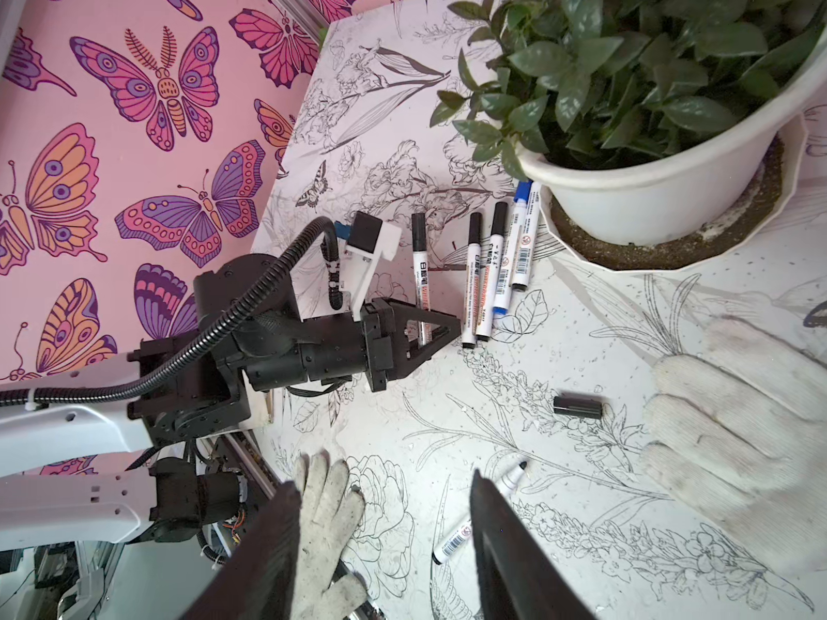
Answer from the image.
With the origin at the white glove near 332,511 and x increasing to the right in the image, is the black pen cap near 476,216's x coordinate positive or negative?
Positive
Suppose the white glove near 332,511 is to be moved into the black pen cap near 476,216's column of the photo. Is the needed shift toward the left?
No
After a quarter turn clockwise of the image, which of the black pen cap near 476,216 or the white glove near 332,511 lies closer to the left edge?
The white glove
